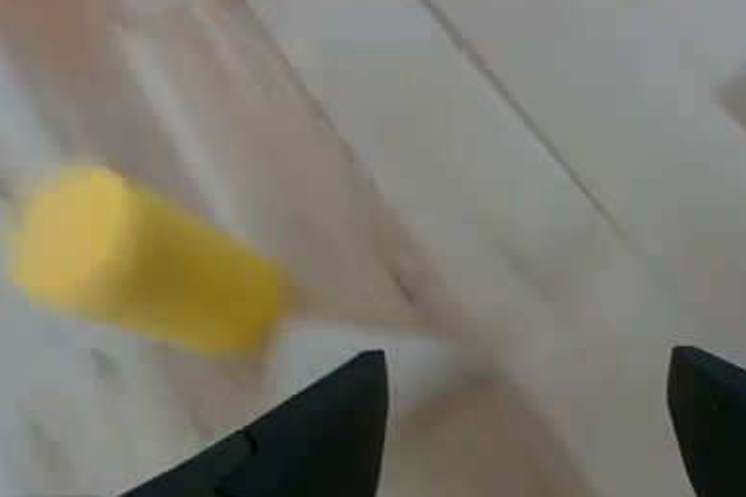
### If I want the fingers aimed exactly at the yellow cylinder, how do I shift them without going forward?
7.6cm to the left; 1.7cm up

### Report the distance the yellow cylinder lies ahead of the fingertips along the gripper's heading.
1.5cm

